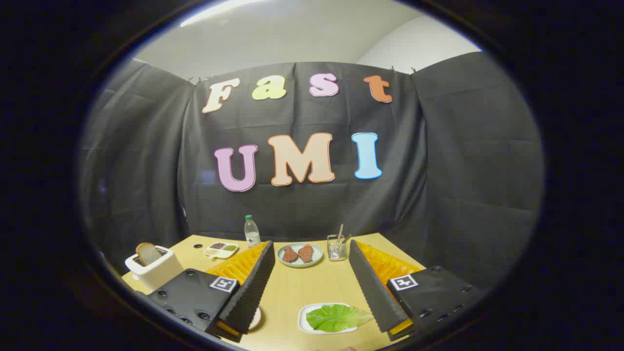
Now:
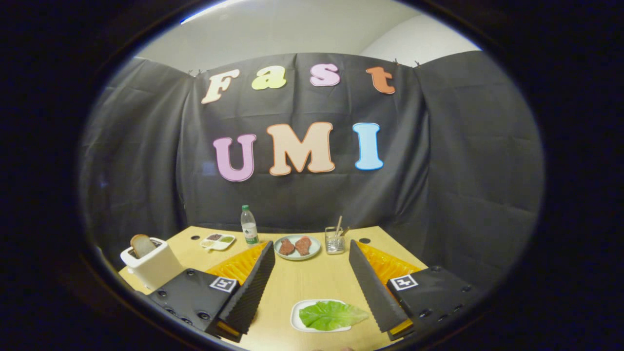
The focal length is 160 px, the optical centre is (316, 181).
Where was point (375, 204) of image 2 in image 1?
[374, 211]
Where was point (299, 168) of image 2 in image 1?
[300, 179]
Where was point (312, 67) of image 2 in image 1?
[311, 76]
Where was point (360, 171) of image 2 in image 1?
[359, 180]
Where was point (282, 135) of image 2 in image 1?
[283, 146]
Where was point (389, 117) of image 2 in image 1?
[386, 125]
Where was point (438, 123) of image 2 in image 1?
[435, 130]
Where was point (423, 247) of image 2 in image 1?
[423, 251]
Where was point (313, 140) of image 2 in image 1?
[313, 151]
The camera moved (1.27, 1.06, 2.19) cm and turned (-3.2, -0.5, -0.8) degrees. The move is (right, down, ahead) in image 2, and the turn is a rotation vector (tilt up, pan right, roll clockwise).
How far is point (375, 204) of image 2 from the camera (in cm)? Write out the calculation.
In image 1: (374, 211)
Lens distortion: too large to triangulate
Estimated depth ≈ 89.4 cm
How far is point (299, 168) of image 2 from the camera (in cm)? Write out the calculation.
In image 1: (300, 179)
Lens distortion: small
Without the rotation = (300, 179) rotated by (3.2, 0.5, 0.8) degrees = (301, 170)
Disparity in x = 301 − 299 = 2 px, too small to triangulate
Estimated depth ≈ 88.8 cm
